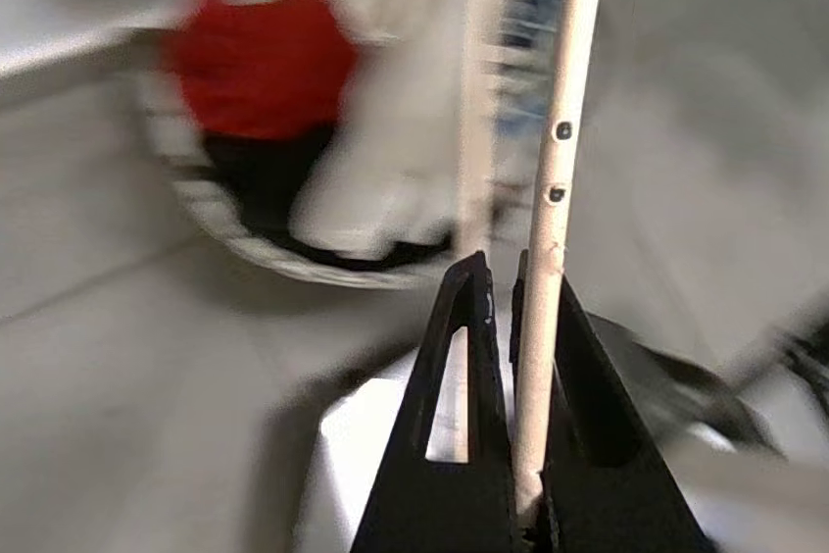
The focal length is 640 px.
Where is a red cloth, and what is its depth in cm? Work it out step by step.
Position in the image: (259, 58)
Opposite edges: (259, 4), (264, 138)
Size in pixels = sqrt((264 - 259)**2 + (138 - 4)**2) = 134 px
True size ~ 11.1 cm
Depth = focal length * true size / size in pixels = 640 * 11.1 / 134 = 53.0 cm
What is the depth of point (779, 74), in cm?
116.5
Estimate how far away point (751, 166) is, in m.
1.104
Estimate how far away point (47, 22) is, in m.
0.691
